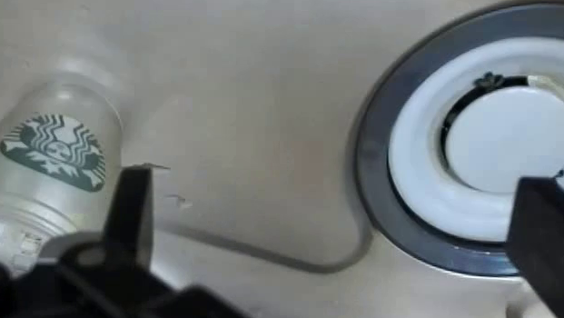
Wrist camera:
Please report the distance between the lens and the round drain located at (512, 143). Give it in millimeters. 416 mm
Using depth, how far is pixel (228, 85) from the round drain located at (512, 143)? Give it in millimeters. 177 mm
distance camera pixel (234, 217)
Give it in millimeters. 415 mm
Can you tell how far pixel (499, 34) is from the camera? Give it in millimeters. 366 mm
